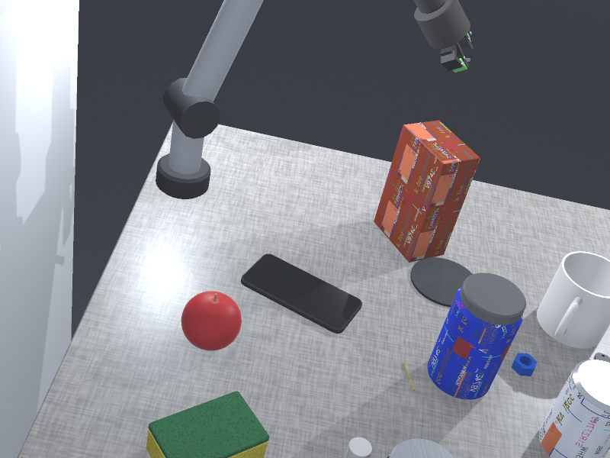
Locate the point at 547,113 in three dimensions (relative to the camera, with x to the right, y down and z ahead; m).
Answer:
(1.053, -0.502, 3.583)

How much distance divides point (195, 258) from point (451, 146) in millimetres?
368

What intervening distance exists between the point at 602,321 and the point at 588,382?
0.204 m

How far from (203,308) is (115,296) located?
136mm

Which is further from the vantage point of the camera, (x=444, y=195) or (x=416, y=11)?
(x=416, y=11)

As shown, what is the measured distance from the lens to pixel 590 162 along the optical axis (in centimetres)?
331.2

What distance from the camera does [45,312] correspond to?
4.755 feet

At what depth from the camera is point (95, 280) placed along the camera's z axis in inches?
88.70

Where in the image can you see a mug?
(575,304)

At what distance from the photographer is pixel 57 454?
2.654ft

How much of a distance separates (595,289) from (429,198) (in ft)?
0.858

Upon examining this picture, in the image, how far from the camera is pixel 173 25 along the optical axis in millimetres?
3562

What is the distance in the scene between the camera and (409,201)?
1.126 m

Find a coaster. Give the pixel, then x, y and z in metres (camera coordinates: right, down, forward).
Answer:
(438, 279), at (0.183, 0.070, 1.129)

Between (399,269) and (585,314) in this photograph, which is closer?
(585,314)

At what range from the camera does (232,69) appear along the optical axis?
335.4 centimetres

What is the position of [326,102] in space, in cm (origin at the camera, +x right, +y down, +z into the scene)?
(8.7, -50.3, 328.4)

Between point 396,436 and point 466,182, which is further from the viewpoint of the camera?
point 466,182

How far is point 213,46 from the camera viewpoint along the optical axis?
41.65 inches
